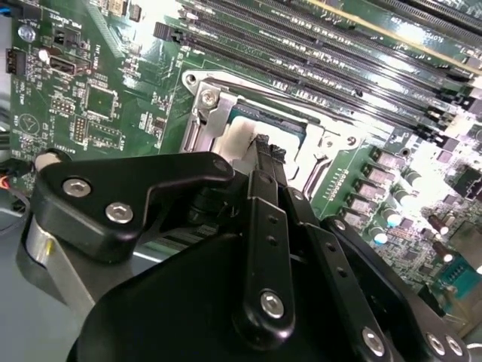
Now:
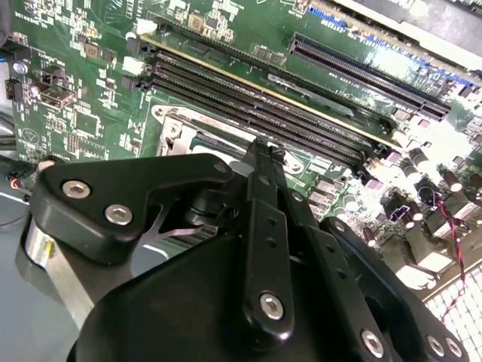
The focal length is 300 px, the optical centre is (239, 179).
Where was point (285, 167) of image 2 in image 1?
[337, 142]
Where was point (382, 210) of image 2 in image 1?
[450, 190]
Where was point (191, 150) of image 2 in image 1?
[229, 123]
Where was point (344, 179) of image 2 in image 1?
[406, 153]
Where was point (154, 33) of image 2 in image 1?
out of view
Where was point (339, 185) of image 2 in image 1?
[400, 160]
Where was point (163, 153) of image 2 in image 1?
[193, 130]
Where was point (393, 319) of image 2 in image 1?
on the gripper
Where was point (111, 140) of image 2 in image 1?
[130, 122]
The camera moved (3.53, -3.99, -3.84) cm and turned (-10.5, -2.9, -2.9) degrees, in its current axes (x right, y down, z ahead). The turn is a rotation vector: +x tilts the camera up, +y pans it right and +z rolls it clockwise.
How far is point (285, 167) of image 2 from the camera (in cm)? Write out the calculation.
In image 1: (337, 142)
Lens distortion: small
Without the rotation = (337, 142) rotated by (10.5, 2.9, 2.9) degrees = (362, 89)
Parallax in y = 89 - 167 = -78 px
Pixels from centre = 89 - 179 = -90 px
Depth = (focal length × move down - pixels from centre × move ahead) / parallax = (300 × (-3.99) - (-90) × (-3.84)) / (-78) = (-1197 - 345.6) / (-78) = -1542.6 / (-78) = 19.8 cm
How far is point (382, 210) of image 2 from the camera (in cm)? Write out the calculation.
In image 1: (450, 190)
Lens distortion: small
Without the rotation = (450, 190) rotated by (10.5, 2.9, 2.9) degrees = (476, 146)
Parallax in x = 476 - 382 = 94 px
Pixels from centre = 476 - 239 = 237 px
Depth = (focal length × move right - pixels from centre × move ahead) / parallax = (300 × 3.53 - 237 × (-3.84)) / 94 = (1059 - (-910.08)) / 94 = 1969.08 / 94 = 20.9 cm
